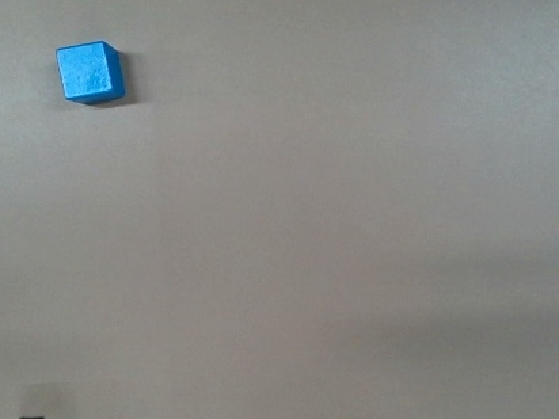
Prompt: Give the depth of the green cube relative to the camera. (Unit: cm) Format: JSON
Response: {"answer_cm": null}

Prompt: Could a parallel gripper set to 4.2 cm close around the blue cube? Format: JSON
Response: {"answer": false}

